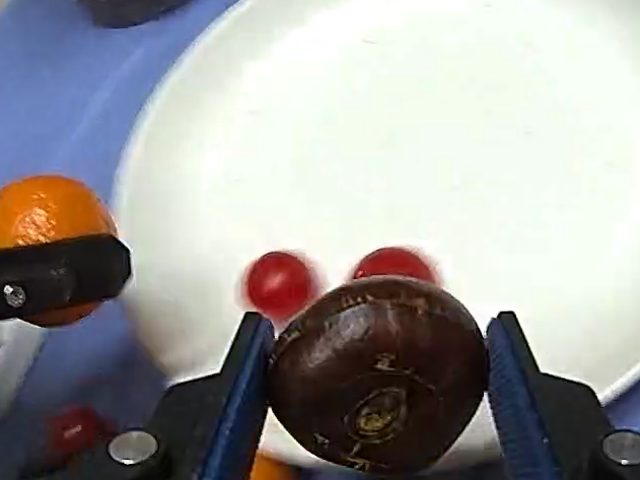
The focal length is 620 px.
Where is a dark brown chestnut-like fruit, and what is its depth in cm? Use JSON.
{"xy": [377, 370], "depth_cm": 10.3}
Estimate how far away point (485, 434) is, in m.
0.163
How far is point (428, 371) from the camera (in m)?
0.104
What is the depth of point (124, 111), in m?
0.356
